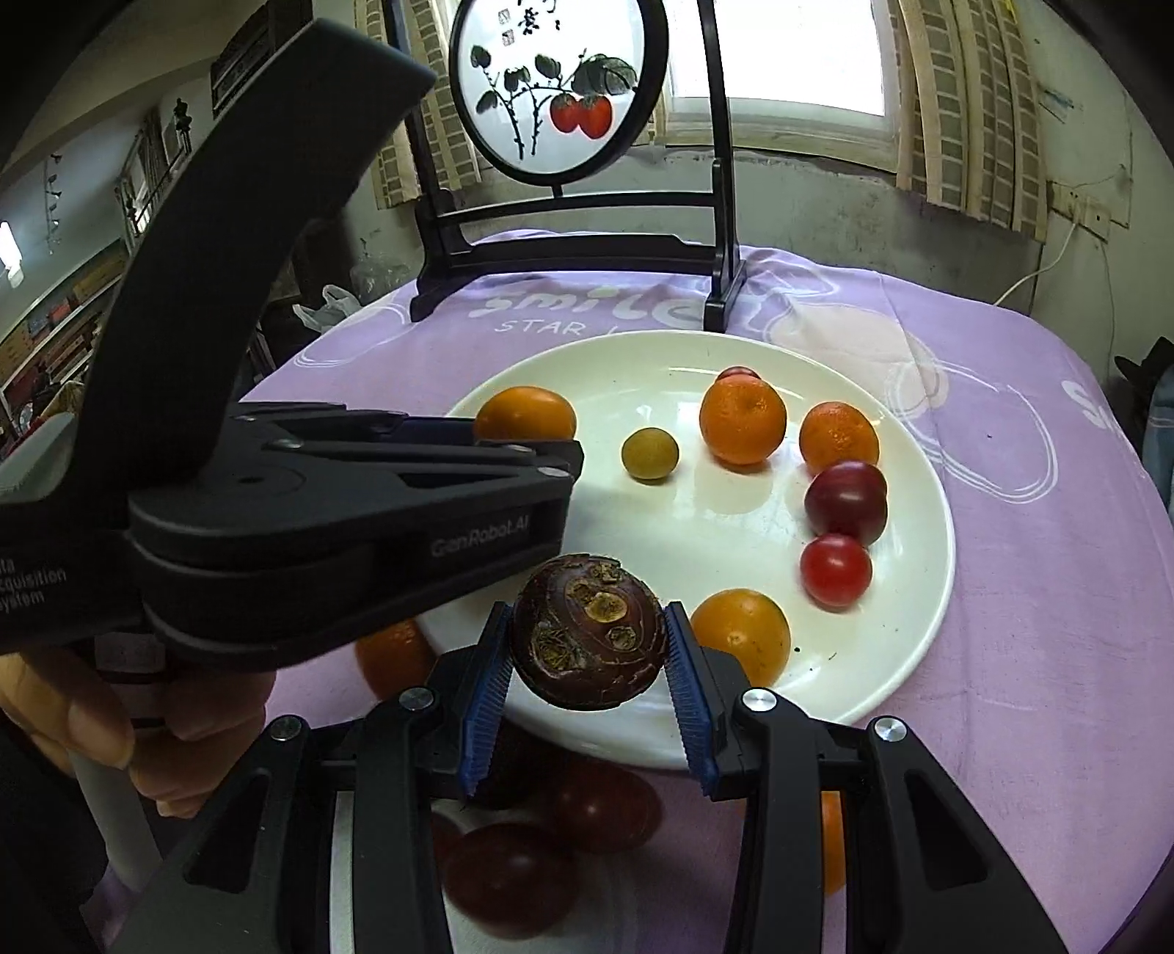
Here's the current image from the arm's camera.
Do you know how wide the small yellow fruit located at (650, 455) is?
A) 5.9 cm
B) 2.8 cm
B
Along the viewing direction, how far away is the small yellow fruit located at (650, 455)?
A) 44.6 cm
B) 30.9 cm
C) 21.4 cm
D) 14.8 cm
C
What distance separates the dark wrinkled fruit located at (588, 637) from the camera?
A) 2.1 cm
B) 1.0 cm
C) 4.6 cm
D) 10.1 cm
D
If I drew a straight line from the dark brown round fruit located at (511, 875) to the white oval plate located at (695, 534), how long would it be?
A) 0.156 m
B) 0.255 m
A
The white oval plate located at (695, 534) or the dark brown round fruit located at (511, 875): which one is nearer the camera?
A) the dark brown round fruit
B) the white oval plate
A
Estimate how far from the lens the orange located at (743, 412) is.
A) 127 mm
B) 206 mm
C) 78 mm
B
